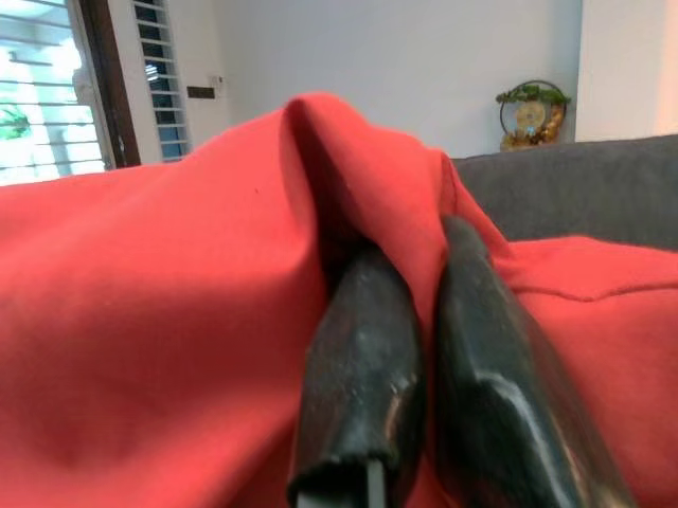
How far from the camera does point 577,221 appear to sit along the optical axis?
46.5 cm

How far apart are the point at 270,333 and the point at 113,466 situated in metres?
0.045

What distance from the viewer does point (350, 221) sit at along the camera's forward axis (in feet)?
0.251

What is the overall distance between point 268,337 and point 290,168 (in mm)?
31

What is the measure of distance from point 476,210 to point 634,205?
17.50 inches

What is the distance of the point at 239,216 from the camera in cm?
8.1

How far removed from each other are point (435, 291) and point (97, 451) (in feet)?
0.246

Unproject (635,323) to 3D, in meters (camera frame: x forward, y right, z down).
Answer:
(0.068, 0.048, 0.012)

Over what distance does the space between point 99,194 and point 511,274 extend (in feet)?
0.363

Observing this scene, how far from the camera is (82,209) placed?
118 mm

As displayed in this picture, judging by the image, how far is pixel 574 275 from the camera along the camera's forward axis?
82mm

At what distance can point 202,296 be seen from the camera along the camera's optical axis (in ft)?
0.239

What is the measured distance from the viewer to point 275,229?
0.253 ft

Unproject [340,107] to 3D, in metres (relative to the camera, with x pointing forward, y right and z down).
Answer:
(0.078, 0.001, -0.025)

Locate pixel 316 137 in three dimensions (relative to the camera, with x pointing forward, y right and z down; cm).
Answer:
(7.7, -0.4, -2.0)

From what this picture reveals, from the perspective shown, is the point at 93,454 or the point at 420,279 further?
the point at 93,454

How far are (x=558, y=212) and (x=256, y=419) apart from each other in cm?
48.3

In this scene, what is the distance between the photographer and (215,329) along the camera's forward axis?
0.242ft

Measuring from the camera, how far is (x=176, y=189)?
0.301 ft
